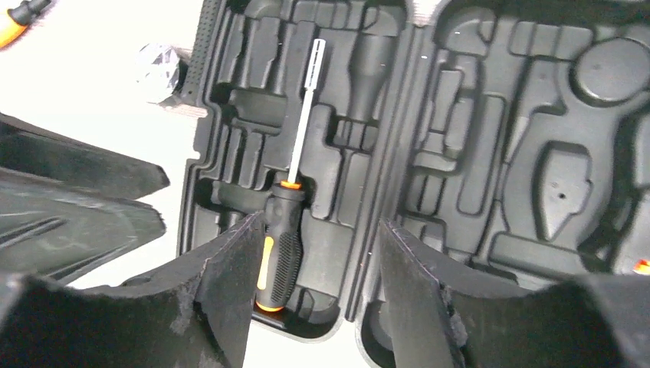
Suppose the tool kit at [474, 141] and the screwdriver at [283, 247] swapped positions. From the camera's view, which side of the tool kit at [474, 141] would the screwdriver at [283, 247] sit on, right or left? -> right
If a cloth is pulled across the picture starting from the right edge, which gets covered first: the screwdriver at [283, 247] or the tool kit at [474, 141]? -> the tool kit
